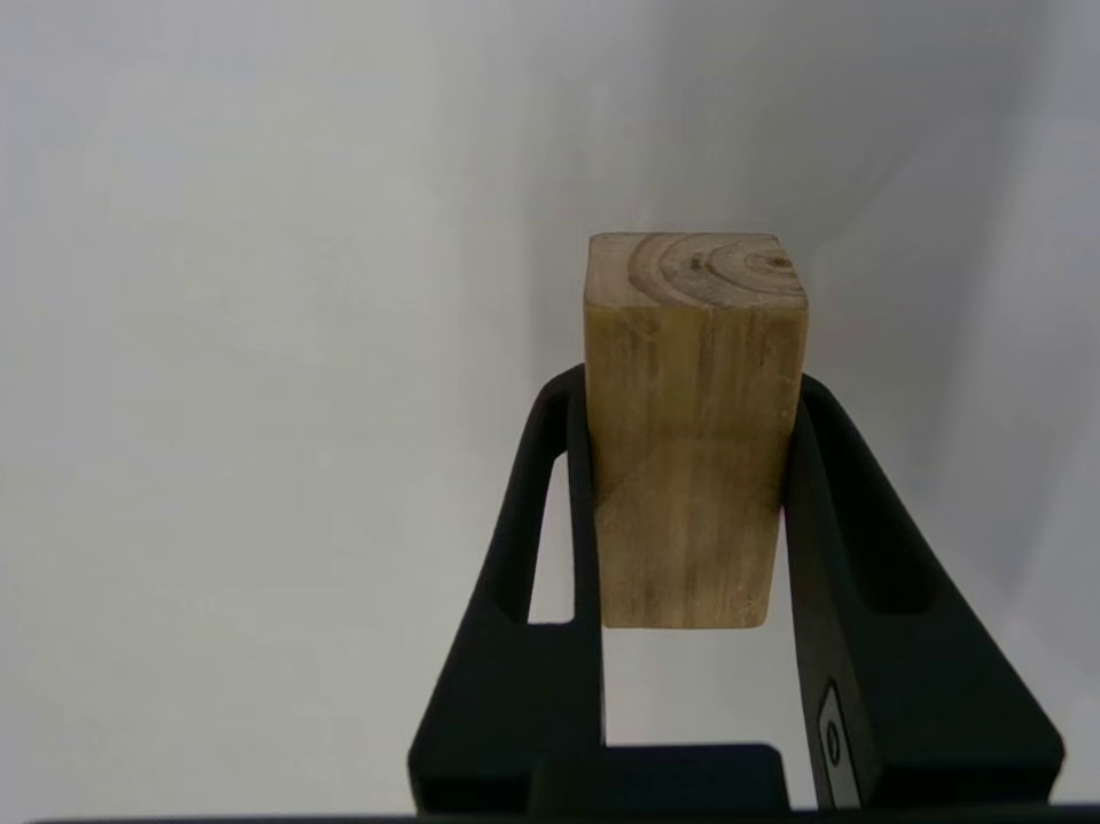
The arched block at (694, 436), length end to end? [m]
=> approximately 0.062 meters
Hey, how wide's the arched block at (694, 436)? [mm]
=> approximately 27 millimeters
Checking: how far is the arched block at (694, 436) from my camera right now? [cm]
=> approximately 10.1 centimeters
